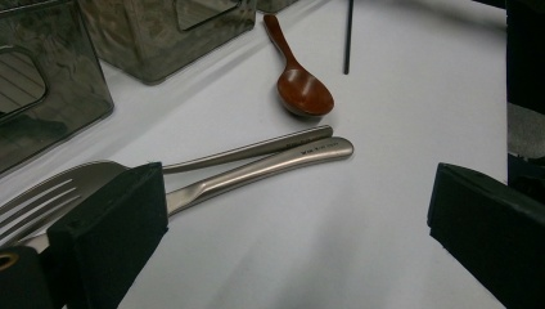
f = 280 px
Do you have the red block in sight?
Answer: no
Does the point at column 271, row 75 lie beyond 11 centimetres of the camera?
Answer: yes
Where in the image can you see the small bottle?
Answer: not in frame
What's the depth of the matte steel fork at column 58, row 187 in this frame? Answer in centimeters. Spell it out.
Answer: thirteen centimetres
